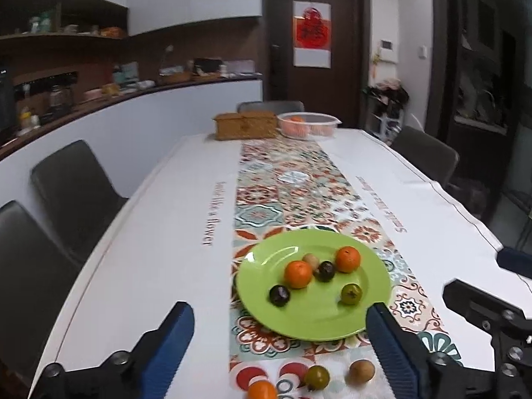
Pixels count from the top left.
Input: Suppose a gap were cut just big enough for the green plate at [312, 314] to drop through. Could the orange at [298, 272] be dropped through it?
Output: yes
Input: Suppose a drawer is sized exactly for the green plate at [312, 314]. Could the orange at [298, 272] go in it?
Output: yes
